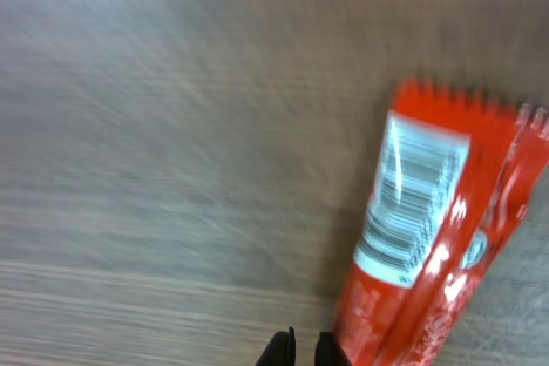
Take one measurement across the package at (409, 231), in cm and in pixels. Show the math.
True span ≈ 2.2 cm
Edges: (367, 215), (463, 252)
Span in pixels = √((463 - 367)² + (252 - 215)²) = 103 px
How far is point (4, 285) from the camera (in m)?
0.12
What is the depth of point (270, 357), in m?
0.08
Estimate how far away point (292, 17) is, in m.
0.07
